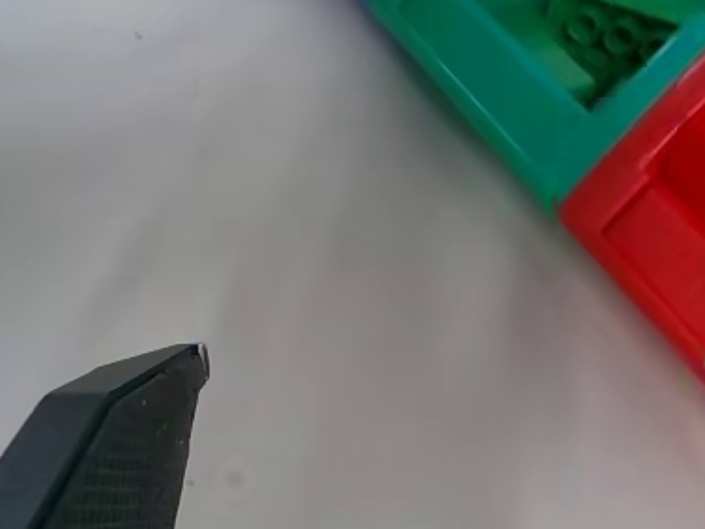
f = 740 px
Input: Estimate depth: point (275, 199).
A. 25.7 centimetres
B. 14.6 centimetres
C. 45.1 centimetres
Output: A
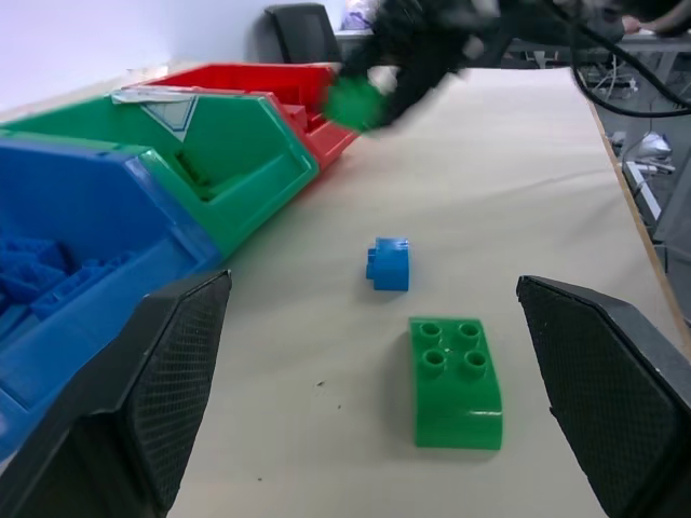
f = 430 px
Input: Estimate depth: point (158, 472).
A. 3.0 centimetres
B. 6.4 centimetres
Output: B
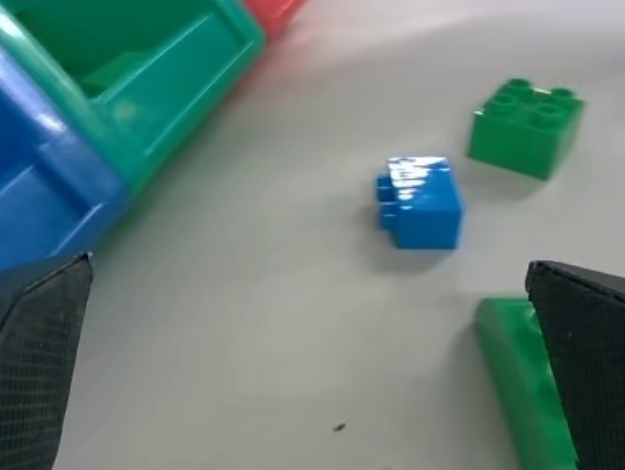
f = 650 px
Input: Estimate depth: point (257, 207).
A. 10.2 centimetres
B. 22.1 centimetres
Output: B
